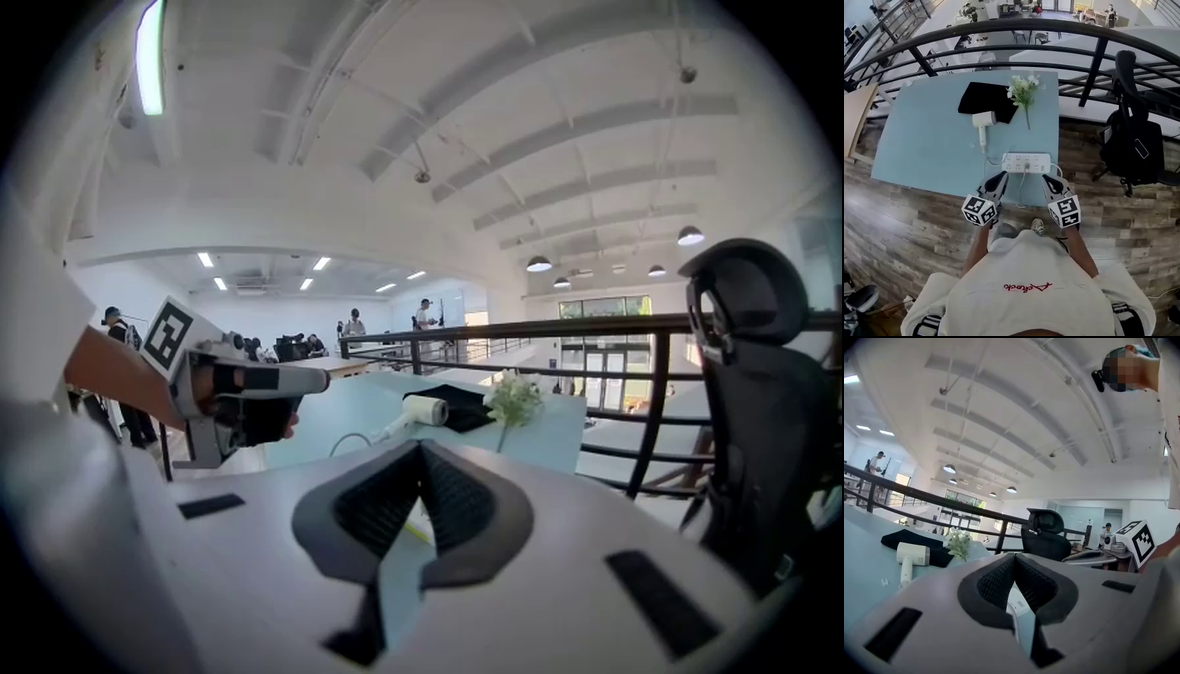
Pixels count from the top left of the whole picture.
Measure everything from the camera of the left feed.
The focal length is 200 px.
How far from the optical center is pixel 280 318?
5252 millimetres

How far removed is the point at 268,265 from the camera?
4.652m

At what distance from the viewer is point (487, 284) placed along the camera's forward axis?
506.3 centimetres

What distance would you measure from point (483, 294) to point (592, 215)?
3.431 m

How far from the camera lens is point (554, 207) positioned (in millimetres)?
3492

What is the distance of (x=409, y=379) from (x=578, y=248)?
6283 millimetres

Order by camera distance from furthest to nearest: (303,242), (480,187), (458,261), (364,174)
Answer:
(458,261)
(480,187)
(364,174)
(303,242)

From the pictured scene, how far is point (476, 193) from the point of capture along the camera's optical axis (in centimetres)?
345.8

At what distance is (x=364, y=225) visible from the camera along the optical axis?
2.789 m

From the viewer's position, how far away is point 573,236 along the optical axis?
4367 millimetres

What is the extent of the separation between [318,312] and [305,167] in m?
4.393

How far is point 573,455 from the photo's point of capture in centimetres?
30.2

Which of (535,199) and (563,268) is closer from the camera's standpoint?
(535,199)

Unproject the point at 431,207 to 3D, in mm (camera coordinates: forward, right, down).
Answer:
(3571, 143, -2616)

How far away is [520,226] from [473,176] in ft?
7.211

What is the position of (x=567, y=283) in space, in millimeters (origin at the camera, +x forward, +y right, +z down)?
(5132, 4349, -1672)

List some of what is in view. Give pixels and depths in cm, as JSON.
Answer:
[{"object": "hair dryer", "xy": [422, 410], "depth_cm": 50.7}]

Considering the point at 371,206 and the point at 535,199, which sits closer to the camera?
the point at 371,206
